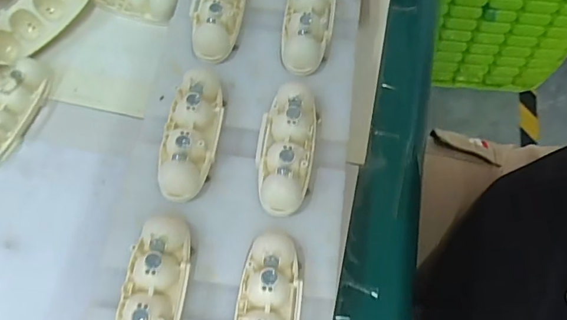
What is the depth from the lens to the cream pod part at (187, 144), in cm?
21.4
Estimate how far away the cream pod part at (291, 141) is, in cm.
21.3
